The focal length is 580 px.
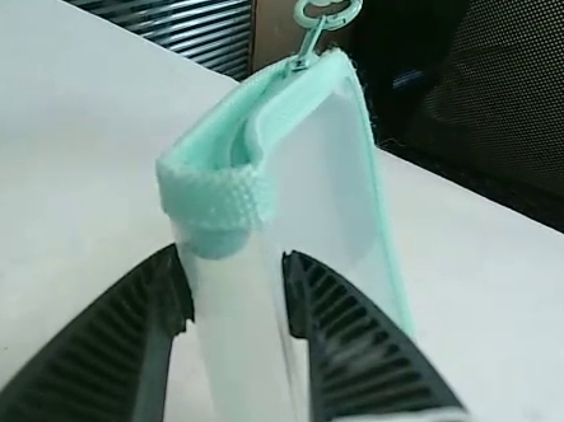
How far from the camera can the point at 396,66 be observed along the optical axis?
703 millimetres

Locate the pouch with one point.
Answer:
[302, 164]

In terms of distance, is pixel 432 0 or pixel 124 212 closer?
pixel 124 212

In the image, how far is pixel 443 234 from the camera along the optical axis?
41.6 centimetres

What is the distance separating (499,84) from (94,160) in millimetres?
450

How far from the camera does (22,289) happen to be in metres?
0.309

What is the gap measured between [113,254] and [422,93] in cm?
47.8

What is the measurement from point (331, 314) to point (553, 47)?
0.576 meters

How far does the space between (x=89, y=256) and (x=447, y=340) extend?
8.33 inches

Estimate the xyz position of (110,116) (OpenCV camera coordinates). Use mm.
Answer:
(-136, -75, 447)

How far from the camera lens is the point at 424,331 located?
1.130ft

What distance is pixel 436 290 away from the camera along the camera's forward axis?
1.220ft

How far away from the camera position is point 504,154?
2.209ft

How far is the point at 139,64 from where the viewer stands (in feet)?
1.711

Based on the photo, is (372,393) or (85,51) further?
(85,51)

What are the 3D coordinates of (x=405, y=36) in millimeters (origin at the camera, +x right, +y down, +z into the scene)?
(145, -206, 677)

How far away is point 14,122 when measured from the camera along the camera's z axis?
41.5 cm
